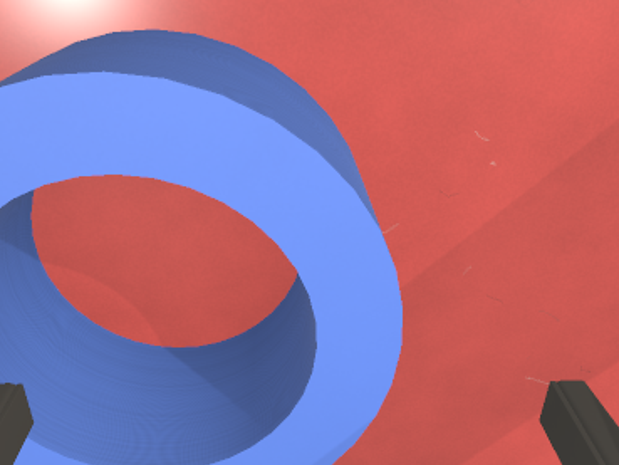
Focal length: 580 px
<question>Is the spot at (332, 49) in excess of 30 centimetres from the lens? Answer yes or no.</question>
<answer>no</answer>
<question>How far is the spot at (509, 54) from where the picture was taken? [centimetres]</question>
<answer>Roughly 14.6 centimetres.</answer>
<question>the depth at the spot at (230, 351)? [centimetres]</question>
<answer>The camera is 17.3 centimetres from the spot at (230, 351).</answer>
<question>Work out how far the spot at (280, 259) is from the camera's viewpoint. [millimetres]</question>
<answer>Around 167 millimetres.</answer>
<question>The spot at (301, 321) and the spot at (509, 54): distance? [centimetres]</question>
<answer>Best guess: 8.3 centimetres.</answer>
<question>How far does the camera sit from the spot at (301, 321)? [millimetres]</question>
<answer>That's 149 millimetres.</answer>
